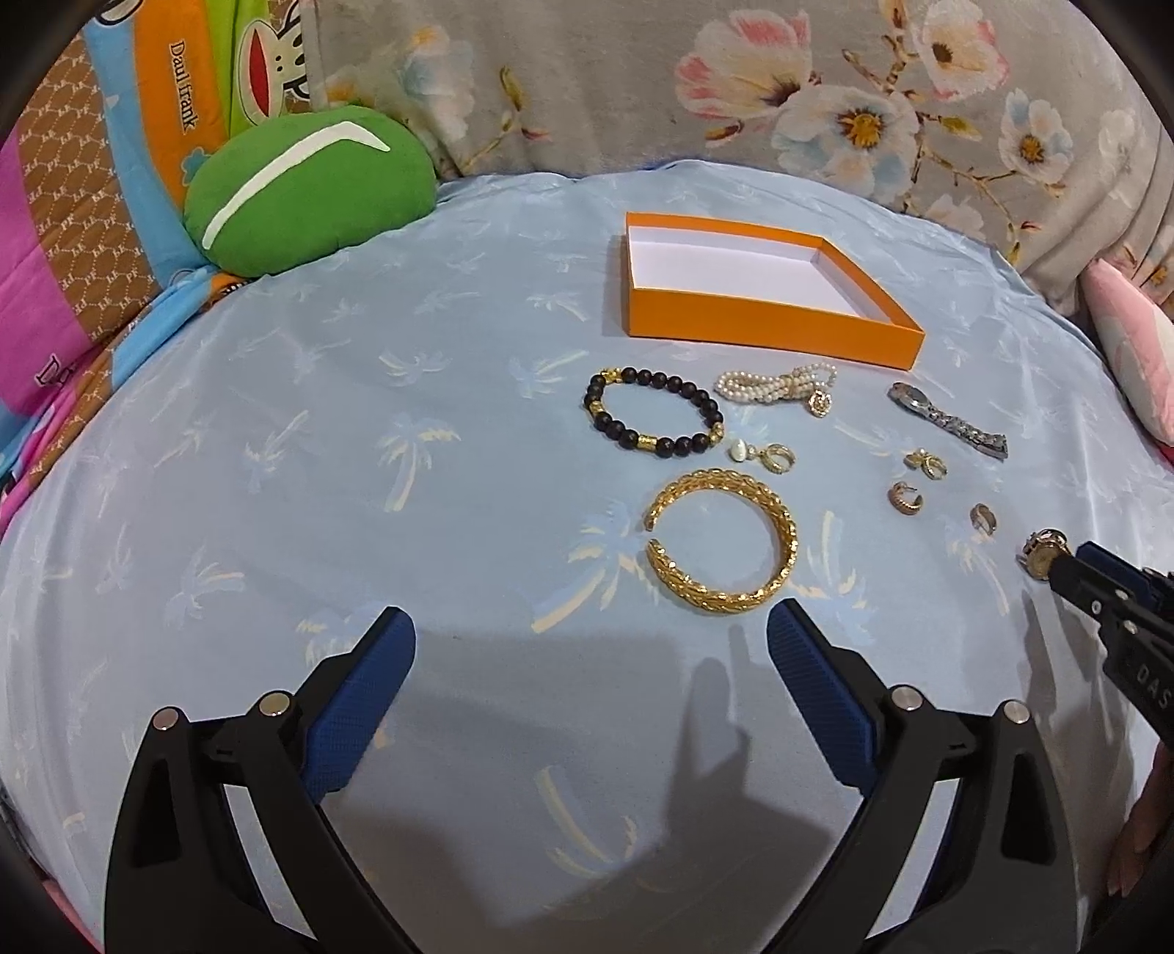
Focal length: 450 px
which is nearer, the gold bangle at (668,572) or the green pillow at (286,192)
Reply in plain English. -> The nearer one is the gold bangle.
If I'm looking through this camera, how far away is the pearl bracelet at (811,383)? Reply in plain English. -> I'd say 21.5cm.
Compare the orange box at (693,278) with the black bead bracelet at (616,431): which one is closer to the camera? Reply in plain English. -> Should be the black bead bracelet.
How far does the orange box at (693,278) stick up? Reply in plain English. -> It stands 3.2cm high.
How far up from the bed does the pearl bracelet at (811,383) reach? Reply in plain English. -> Its top is 1.8cm up.
